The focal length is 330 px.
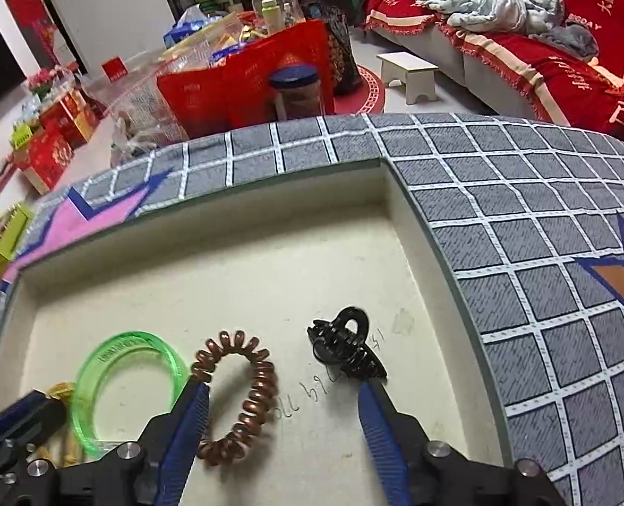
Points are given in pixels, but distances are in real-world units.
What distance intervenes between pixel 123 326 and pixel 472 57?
140.4cm

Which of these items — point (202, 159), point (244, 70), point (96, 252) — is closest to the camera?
point (96, 252)

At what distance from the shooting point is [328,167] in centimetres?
19.1

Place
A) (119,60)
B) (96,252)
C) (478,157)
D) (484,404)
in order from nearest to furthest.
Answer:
(484,404), (96,252), (478,157), (119,60)

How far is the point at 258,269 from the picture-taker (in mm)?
188

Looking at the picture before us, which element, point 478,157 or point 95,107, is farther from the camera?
point 95,107

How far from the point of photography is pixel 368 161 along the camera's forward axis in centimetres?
19.0

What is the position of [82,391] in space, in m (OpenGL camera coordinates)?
(-0.129, -0.074, -0.138)

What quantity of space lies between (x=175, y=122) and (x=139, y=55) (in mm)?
238

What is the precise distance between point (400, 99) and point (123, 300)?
1.576 m

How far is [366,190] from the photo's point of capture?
19.7 cm

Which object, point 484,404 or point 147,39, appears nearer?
point 484,404

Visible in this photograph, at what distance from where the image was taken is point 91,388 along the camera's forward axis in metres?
0.144

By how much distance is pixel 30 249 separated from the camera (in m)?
0.252

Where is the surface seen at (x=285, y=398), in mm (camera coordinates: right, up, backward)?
(-11, -66, -138)

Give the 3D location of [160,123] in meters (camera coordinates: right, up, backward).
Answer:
(-0.324, 0.301, -0.633)

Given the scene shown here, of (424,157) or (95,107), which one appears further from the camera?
(95,107)

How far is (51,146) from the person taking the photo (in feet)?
5.130

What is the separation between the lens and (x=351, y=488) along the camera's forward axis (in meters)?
0.109

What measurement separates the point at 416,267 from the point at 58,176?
89.45 inches

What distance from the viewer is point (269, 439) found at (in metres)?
0.126

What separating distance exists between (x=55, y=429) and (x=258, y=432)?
0.414 feet

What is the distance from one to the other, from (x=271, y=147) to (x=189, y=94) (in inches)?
15.15
